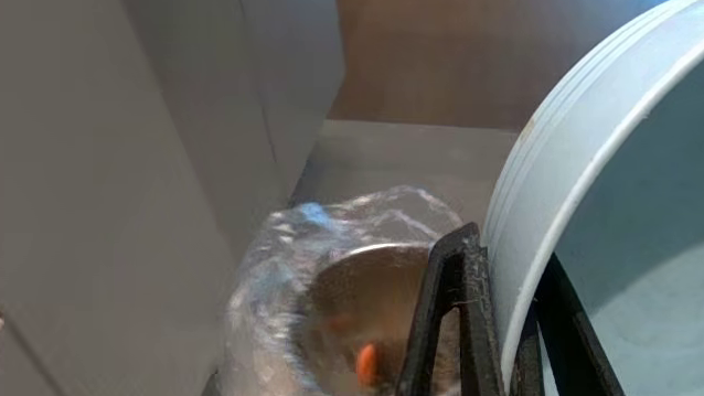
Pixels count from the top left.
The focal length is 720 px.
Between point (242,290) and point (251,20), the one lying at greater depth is point (251,20).
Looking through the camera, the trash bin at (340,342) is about seventy-one centimetres away.
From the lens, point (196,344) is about eighty centimetres away.
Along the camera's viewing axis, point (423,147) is one hundred twenty-seven centimetres out.
